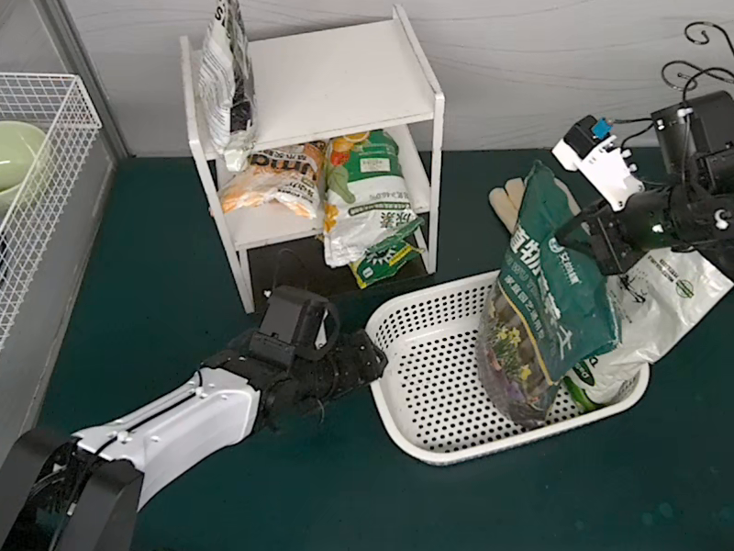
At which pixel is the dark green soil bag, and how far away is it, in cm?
(550, 309), 72.8 cm
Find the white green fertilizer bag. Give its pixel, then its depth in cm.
(654, 299), 82.2 cm
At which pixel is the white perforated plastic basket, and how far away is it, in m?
(422, 354), 0.973 m
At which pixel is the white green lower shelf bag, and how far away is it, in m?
(368, 201), 0.893 m
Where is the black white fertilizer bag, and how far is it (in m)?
(227, 106), 0.689 m
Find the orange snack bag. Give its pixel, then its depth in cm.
(294, 178), 86.1 cm
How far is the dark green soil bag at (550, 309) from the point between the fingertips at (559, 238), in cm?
7.9
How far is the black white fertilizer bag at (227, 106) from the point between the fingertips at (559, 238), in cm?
38.0
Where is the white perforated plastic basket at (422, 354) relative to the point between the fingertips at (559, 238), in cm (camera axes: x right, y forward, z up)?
-14.9, 23.2, -17.7
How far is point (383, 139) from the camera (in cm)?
94.7
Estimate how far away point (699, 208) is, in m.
0.553
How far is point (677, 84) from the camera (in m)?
0.857
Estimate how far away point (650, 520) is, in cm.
83.0
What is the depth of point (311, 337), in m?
0.731
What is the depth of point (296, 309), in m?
0.712
